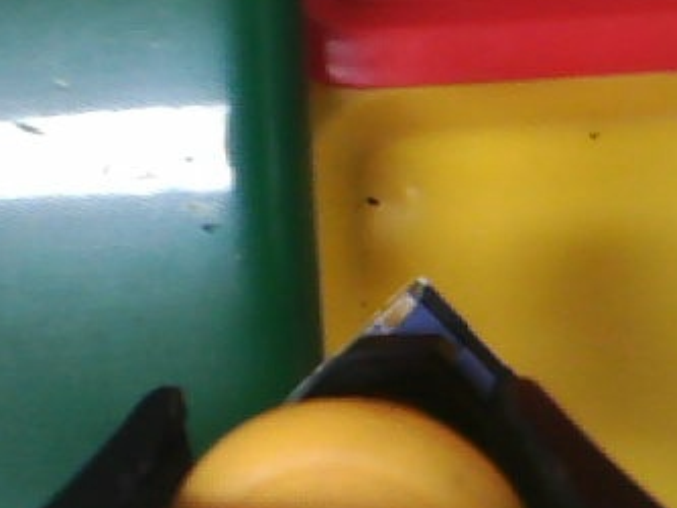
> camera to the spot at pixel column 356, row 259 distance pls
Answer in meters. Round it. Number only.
0.26
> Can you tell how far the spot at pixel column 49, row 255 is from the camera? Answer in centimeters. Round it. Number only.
19
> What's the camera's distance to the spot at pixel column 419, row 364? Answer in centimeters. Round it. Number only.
11
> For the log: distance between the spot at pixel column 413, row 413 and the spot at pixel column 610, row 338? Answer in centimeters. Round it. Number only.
17
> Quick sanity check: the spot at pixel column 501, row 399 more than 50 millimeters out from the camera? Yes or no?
Yes.
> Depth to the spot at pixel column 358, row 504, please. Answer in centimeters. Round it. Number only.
9
